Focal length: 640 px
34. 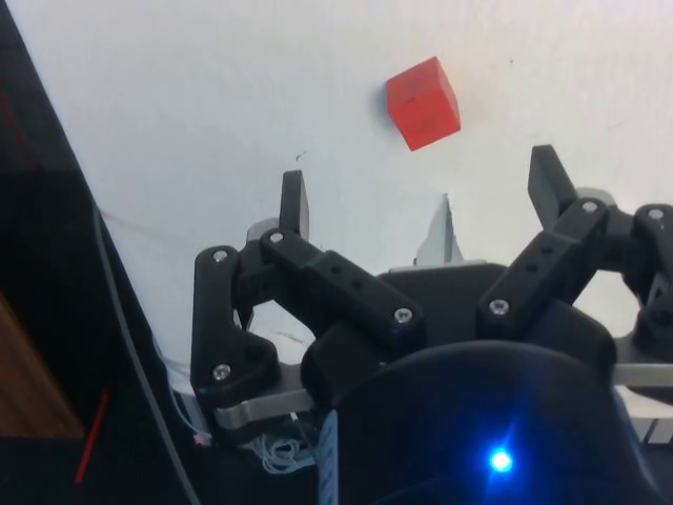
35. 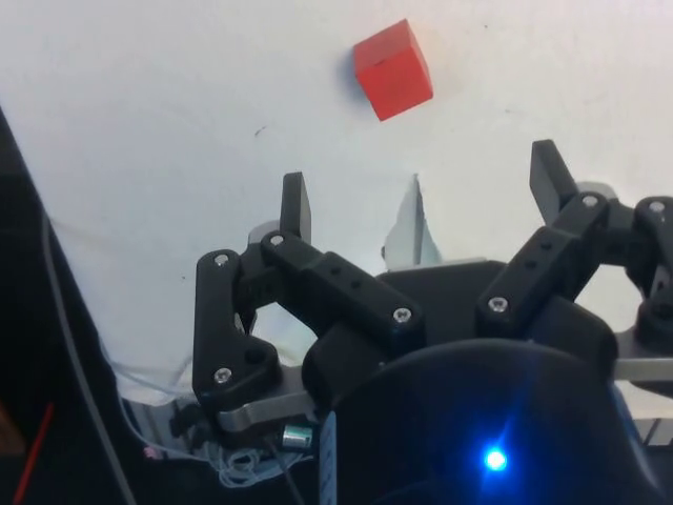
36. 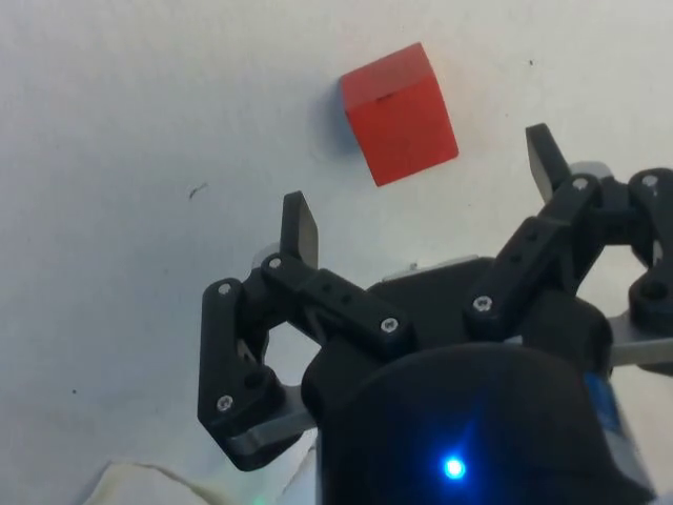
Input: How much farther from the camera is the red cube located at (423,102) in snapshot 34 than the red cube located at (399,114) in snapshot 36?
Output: 0.205 m
